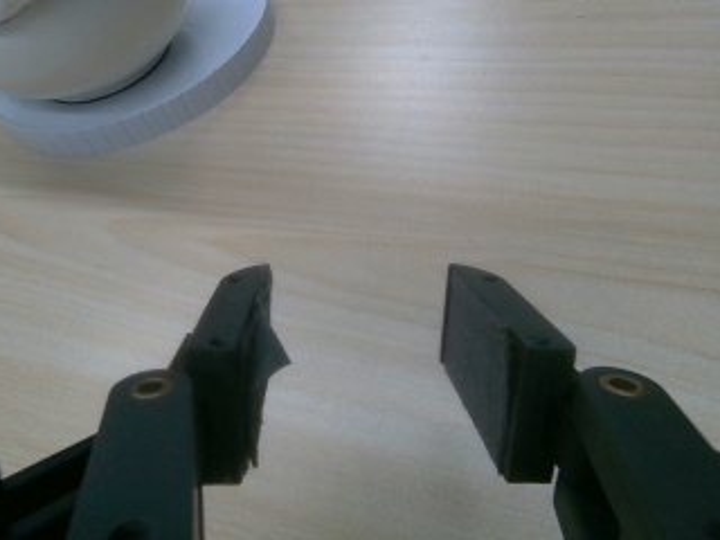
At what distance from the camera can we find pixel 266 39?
0.244 metres

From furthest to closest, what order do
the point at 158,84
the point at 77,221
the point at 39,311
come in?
the point at 158,84 > the point at 77,221 > the point at 39,311

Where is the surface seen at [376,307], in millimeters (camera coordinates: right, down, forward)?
(5, 13, 167)

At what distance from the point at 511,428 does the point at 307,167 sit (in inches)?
5.85

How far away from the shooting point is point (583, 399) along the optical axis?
7.0 cm

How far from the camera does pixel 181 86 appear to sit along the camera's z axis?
0.219m

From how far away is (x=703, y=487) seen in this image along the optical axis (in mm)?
55

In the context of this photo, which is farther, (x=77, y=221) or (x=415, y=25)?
(x=415, y=25)

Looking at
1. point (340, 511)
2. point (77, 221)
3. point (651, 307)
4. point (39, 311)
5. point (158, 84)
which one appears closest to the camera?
point (340, 511)

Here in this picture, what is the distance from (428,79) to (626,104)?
7.9 cm

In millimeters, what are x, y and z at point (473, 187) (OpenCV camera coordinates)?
(42, -31, 187)

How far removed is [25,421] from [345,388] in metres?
0.111

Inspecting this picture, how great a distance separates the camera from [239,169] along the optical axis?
0.676 ft

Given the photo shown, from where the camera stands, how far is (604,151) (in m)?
0.190

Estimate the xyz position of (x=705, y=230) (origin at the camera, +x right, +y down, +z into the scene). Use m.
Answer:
(0.111, -0.013, 0.169)

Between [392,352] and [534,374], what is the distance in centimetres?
8.6

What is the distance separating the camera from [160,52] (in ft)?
0.721

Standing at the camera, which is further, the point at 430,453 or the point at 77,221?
the point at 77,221

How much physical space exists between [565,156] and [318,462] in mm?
141

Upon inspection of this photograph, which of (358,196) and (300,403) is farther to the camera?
(358,196)

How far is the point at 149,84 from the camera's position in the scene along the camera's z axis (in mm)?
222

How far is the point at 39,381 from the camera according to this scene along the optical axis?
6.49 inches

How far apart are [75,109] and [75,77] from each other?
2.9cm
